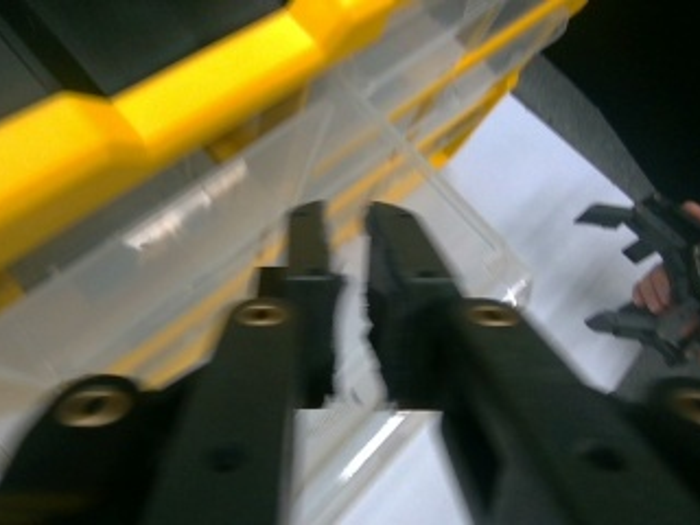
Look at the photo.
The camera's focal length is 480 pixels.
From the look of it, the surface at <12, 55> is nine centimetres from the camera.
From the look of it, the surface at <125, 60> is eleven centimetres from the camera.
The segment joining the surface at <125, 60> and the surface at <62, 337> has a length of eight centimetres.
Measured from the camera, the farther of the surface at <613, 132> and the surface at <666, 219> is the surface at <613, 132>.
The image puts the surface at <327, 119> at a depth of fifteen centimetres.
